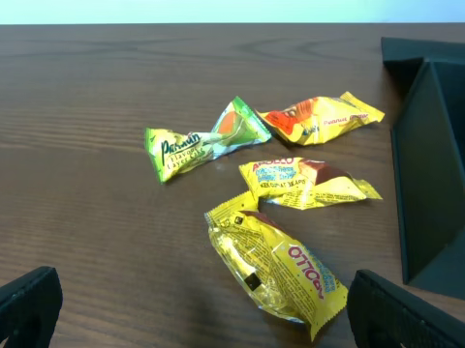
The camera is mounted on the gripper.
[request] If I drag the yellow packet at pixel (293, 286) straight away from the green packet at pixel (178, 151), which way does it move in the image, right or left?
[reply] Right.
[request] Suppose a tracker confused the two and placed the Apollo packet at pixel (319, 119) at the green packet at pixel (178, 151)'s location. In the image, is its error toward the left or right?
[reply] Left.
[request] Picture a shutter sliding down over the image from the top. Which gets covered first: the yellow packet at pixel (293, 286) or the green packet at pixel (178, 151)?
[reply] The green packet.
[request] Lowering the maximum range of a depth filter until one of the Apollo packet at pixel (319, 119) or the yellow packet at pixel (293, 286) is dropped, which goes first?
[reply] The Apollo packet.
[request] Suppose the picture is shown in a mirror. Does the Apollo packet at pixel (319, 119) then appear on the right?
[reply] No.
